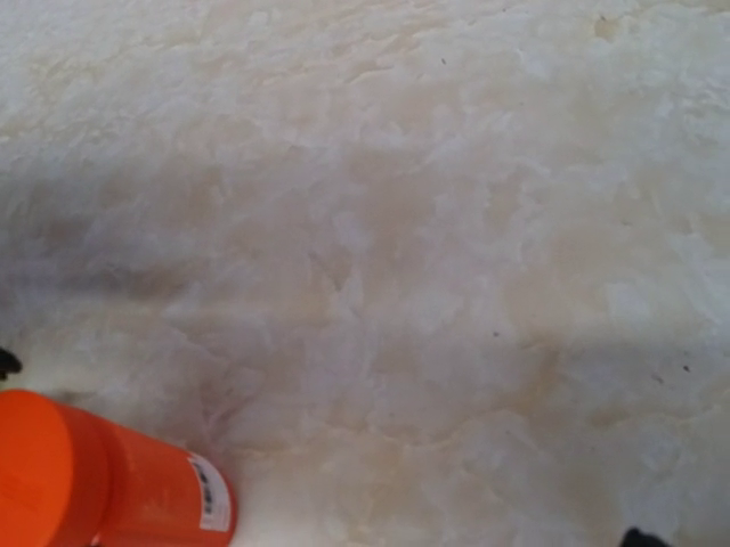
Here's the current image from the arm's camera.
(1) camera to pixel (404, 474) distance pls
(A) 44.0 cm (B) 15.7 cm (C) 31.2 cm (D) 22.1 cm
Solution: (D)
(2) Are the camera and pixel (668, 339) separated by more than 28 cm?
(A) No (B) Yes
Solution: (A)
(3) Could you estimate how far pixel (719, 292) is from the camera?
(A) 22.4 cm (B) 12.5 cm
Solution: (A)
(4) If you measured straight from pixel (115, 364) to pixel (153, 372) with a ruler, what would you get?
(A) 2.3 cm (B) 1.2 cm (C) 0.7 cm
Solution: (A)
